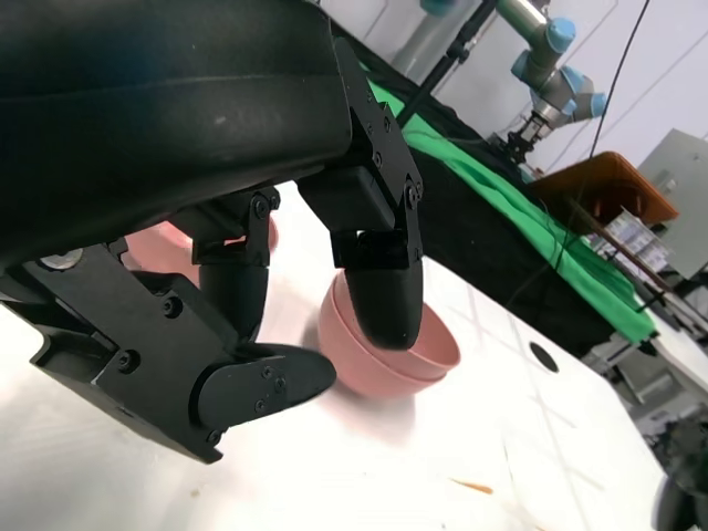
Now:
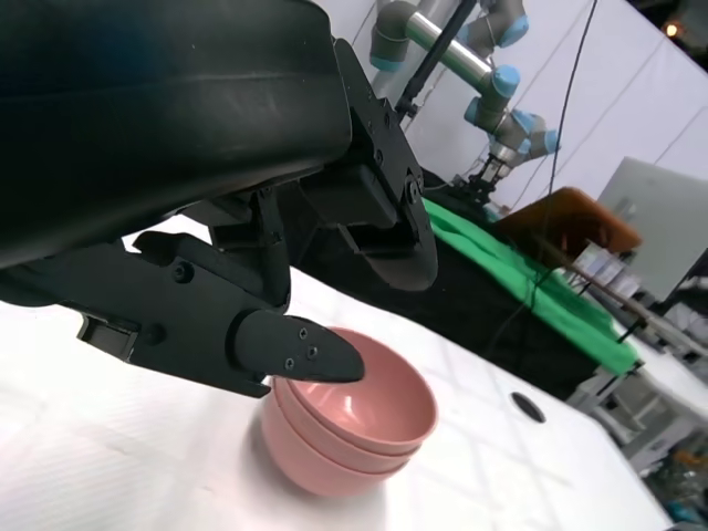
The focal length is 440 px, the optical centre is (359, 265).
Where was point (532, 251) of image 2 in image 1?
[563, 215]
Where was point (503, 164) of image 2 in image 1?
[545, 123]
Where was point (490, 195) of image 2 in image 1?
[527, 155]
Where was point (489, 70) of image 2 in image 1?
[544, 21]
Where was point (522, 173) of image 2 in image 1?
[563, 135]
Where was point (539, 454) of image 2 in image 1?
[550, 397]
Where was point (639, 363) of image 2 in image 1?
[655, 334]
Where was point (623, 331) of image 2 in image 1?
[643, 303]
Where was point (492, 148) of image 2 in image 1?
[536, 106]
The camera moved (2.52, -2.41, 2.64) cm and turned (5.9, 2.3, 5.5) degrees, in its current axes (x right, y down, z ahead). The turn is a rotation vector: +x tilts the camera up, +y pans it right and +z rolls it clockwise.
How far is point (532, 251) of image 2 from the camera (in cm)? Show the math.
In image 1: (563, 215)
Lens distortion: small
With the camera's turn undone = (563, 215) rotated by (-5.9, -2.3, -5.5) degrees = (537, 243)
Parallax in y = 243 - 251 = -8 px, too small to triangulate
Depth by eye ≈ 117.1 cm
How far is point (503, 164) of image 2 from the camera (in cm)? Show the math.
In image 1: (545, 123)
Lens distortion: small
With the camera's turn undone = (545, 123) rotated by (-5.9, -2.3, -5.5) degrees = (508, 158)
Parallax in y = 158 - 164 = -6 px, too small to triangulate
Depth by eye ≈ 129.3 cm
